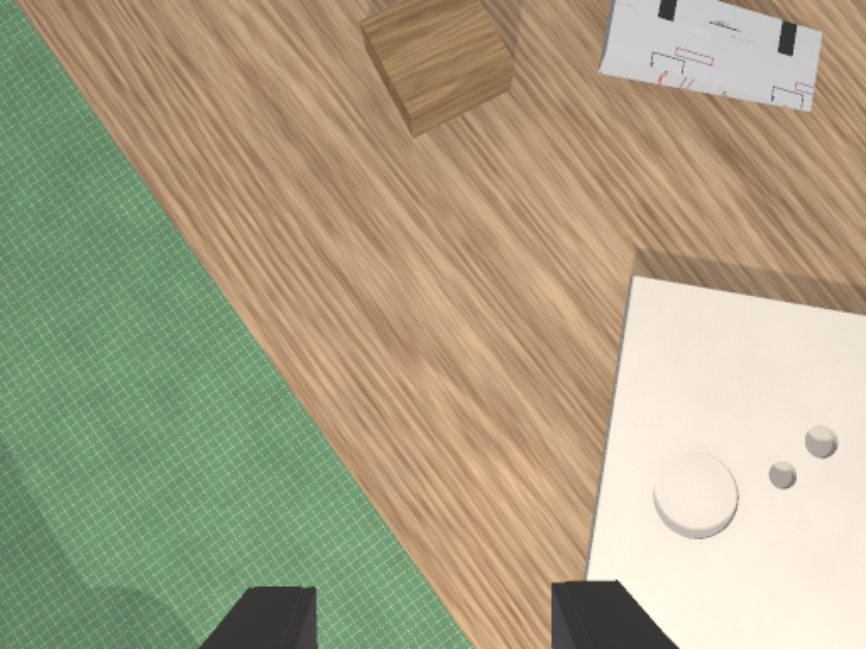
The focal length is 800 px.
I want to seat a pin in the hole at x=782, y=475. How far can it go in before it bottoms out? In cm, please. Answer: 0.6 cm
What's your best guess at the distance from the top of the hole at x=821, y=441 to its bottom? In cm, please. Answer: 0.6 cm
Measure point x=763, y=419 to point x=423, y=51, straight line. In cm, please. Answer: 24.0 cm
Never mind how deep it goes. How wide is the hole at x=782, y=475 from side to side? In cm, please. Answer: 1.3 cm
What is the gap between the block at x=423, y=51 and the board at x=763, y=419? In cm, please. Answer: 11.5 cm
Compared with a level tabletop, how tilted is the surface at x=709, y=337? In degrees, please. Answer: 0°
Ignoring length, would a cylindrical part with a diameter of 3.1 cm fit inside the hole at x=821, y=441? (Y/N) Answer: N
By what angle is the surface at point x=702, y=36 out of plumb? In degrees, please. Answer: 79°
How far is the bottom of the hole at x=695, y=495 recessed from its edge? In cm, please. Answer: 0.3 cm
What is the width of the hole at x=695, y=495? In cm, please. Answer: 4.0 cm
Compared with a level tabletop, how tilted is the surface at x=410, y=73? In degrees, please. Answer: 0°
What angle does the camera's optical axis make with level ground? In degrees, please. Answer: 82°
